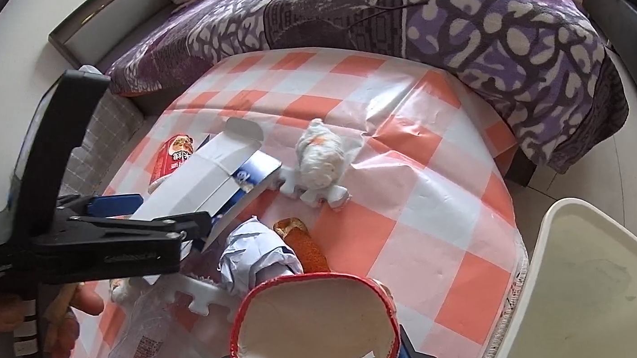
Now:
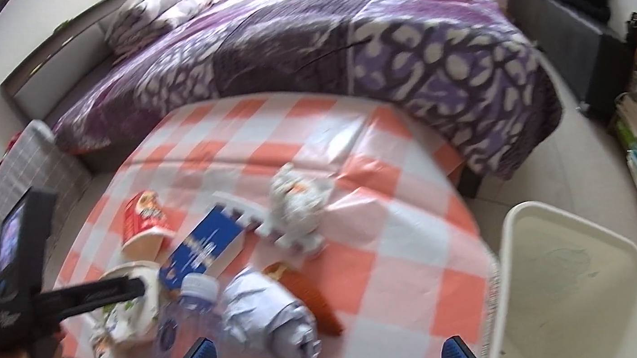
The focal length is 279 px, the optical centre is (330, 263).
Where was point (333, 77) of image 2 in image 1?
[386, 37]
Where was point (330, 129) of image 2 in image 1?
[373, 87]
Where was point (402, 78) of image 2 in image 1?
[458, 46]
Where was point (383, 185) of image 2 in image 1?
[419, 151]
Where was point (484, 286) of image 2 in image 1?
[508, 282]
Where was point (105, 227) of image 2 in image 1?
[142, 166]
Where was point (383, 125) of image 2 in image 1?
[431, 90]
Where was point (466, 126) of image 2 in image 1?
[523, 106]
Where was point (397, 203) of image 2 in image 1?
[430, 172]
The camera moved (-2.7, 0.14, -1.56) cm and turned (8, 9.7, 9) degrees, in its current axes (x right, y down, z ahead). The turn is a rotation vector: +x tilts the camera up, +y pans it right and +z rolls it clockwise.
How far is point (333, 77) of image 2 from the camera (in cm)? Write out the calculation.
In image 1: (386, 37)
Lens distortion: too large to triangulate
Estimated depth ≈ 34.9 cm
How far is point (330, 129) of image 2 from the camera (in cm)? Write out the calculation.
In image 1: (373, 87)
Lens distortion: too large to triangulate
Estimated depth ≈ 30.5 cm
